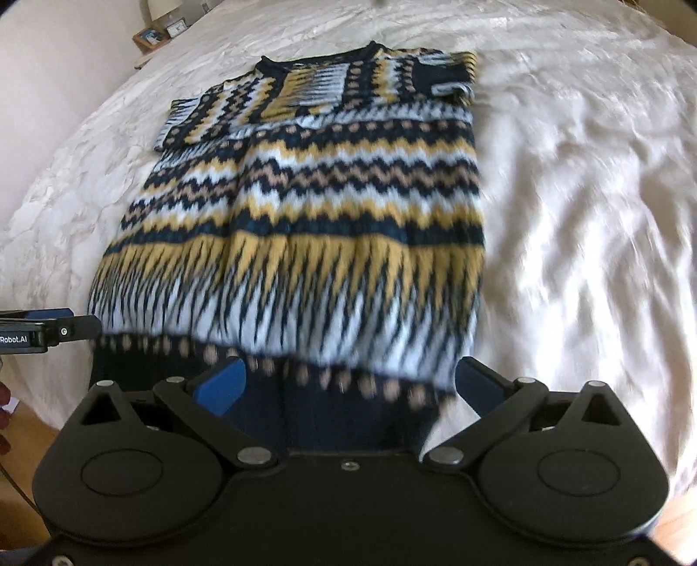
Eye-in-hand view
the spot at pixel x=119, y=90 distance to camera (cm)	63.1
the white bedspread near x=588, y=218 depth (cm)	18.5
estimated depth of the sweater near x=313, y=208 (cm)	23.5
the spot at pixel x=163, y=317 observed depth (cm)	21.8
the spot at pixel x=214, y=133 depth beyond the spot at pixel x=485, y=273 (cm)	13.7
